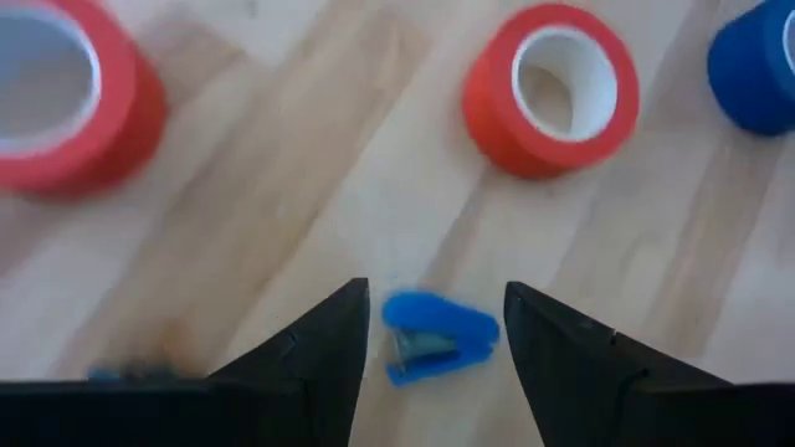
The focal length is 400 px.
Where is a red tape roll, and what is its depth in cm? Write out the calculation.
Pixel: (553, 37)
Edge pixels: (489, 158), (613, 34)
Size in pixels = √((613 - 489)² + (158 - 34)²) = 175 px
Real size ≈ 6.5 cm
Depth = focal length · real size / size in pixels = 400 · 6.5 / 175 = 14.9 cm
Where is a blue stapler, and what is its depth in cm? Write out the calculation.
Pixel: (445, 333)
Edge pixels: (395, 339), (498, 332)
Size in pixels = √((498 - 395)² + (339 - 332)²) = 103 px
Real size ≈ 3.6 cm
Depth = focal length · real size / size in pixels = 400 · 3.6 / 103 = 14.0 cm
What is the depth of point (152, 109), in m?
0.13
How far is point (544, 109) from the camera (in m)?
0.17
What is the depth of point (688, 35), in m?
0.19
